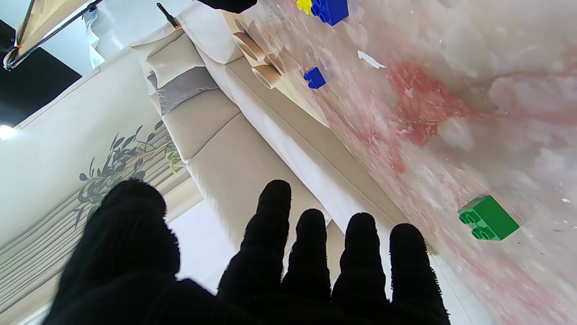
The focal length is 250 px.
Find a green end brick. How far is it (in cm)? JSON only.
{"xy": [483, 215], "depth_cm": 20.3}
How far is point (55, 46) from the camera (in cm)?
235.6
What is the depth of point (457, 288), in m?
0.430
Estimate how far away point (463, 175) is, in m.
0.224
